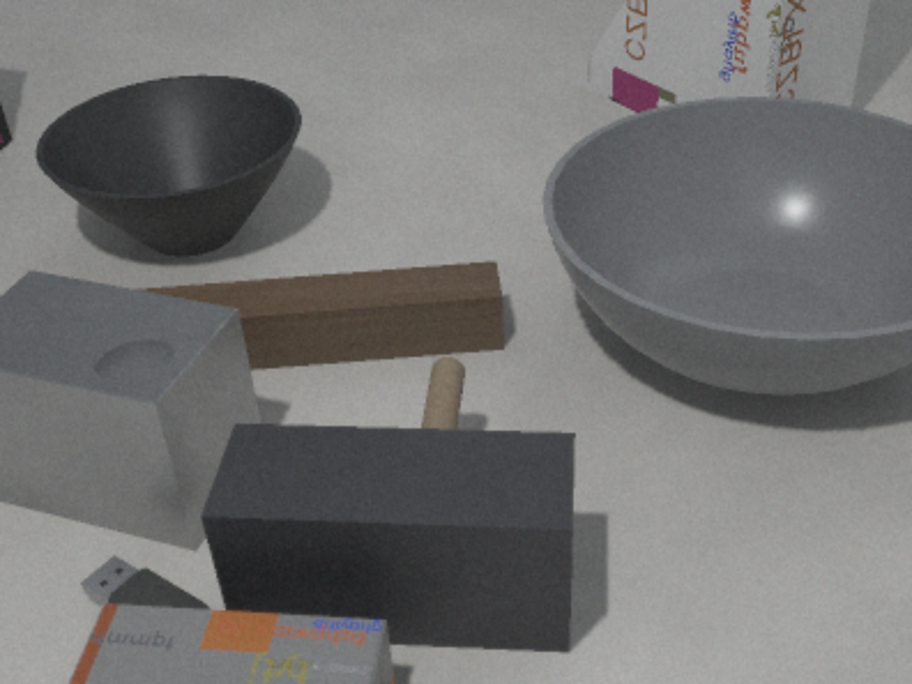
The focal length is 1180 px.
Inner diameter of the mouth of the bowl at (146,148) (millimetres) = 91mm
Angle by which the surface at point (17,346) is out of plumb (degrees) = 90°
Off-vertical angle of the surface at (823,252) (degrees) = 53°
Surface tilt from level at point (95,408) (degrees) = 90°
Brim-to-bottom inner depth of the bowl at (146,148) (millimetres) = 39mm
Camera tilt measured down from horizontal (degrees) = 37°
